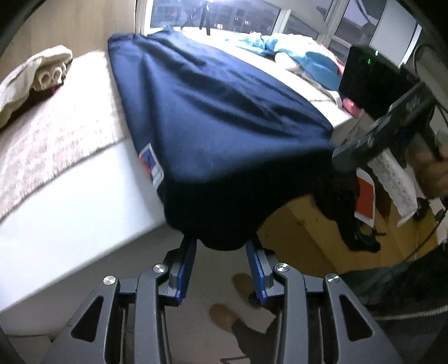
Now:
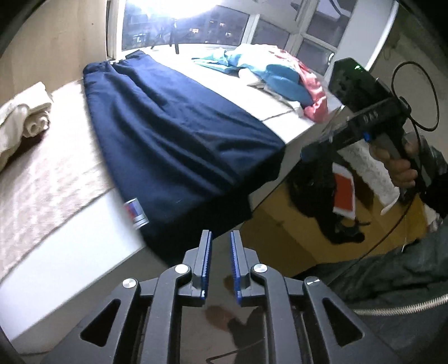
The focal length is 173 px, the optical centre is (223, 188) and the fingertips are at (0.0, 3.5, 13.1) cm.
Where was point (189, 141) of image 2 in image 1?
[234, 97]
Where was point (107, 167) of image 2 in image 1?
[123, 115]
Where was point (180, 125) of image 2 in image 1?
[222, 82]
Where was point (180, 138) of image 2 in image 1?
[221, 93]
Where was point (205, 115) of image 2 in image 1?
[249, 80]
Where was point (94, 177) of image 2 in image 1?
[104, 125]
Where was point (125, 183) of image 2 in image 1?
[142, 131]
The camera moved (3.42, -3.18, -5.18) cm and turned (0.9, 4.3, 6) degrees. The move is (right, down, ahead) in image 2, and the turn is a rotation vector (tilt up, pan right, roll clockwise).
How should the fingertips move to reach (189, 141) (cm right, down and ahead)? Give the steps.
Match in image 1: (234, 97)
Lens distortion: too large to triangulate
Estimated depth ~ 22.4 cm
Right of the camera ~ -4.5 cm
Down from the camera ~ -6.3 cm
Offset = (right, down, depth) - fingertips = (-4.5, -6.3, 22.4) - (0.0, 3.5, 13.1) = (-4.5, -9.8, 9.3) cm
Is that point where the fingertips would close? no
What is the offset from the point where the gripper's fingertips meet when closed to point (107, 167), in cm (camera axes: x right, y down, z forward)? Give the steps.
Match in image 1: (123, 115)
Lens distortion: too large to triangulate
Estimated depth ~ 18.3 cm
Right of the camera ~ -14.7 cm
Down from the camera ~ -2.6 cm
Offset = (right, down, depth) - fingertips = (-14.7, -2.6, 18.3) - (0.0, 3.5, 13.1) = (-14.7, -6.1, 5.2) cm
Is that point where the fingertips would close? no
